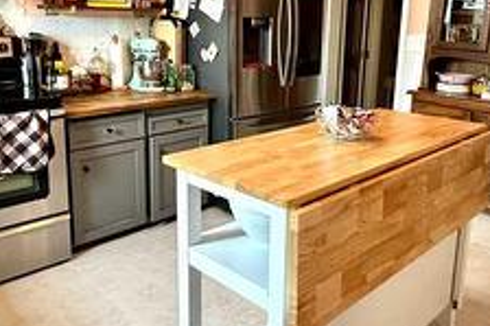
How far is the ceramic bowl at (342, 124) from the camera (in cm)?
172.2
